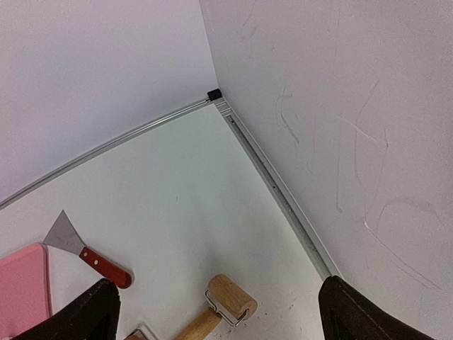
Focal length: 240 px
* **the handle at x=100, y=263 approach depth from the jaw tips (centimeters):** 16.1
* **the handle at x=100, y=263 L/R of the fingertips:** left
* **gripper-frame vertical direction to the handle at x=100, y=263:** down
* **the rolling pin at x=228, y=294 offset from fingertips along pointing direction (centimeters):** 9.9
